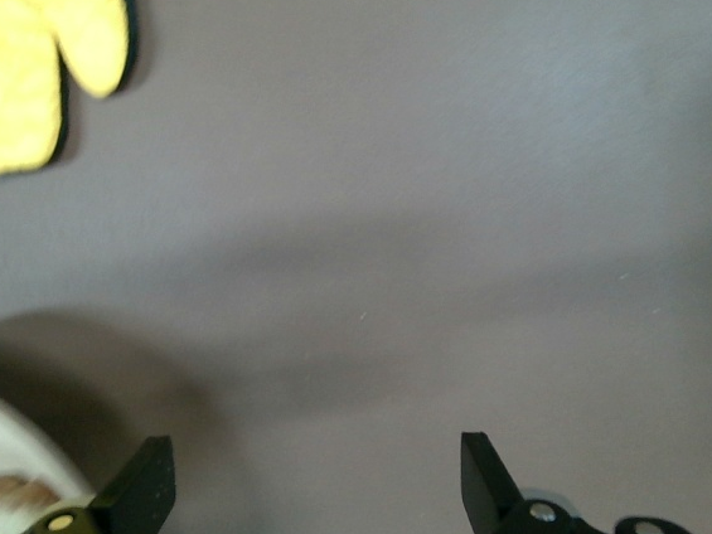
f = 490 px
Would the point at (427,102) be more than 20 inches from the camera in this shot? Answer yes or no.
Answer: no
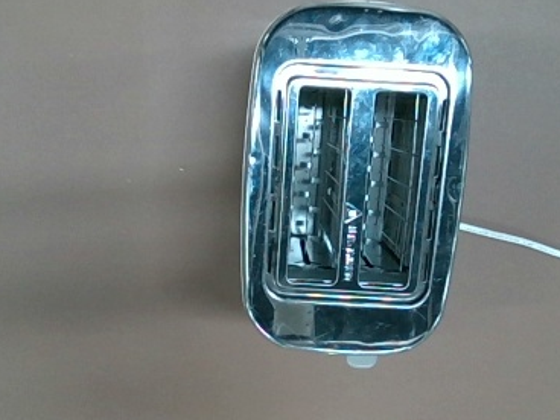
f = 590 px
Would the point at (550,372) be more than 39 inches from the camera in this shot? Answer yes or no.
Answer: no
